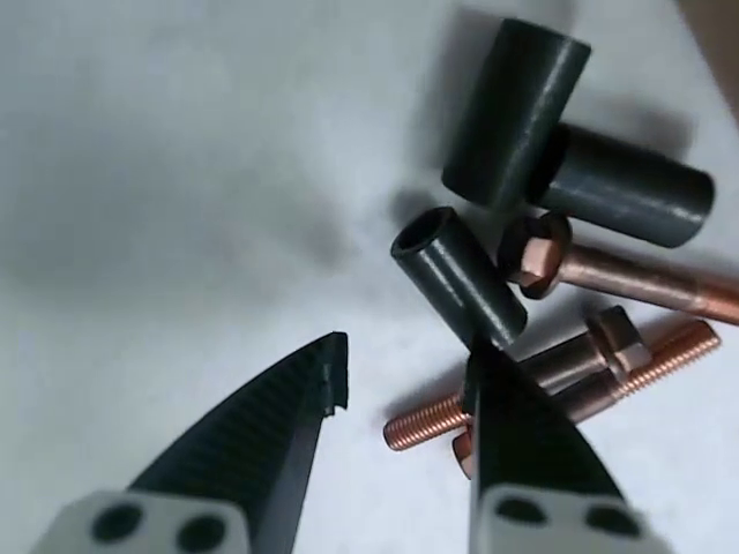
the black cylindrical plastic sleeves seen at 458,277 aperture needed (centimetres): 1.8
the black cylindrical plastic sleeves seen at 458,277 span (centimetres): 3.9
the black cylindrical plastic sleeves seen at 458,277 camera depth (centimetres): 12.0
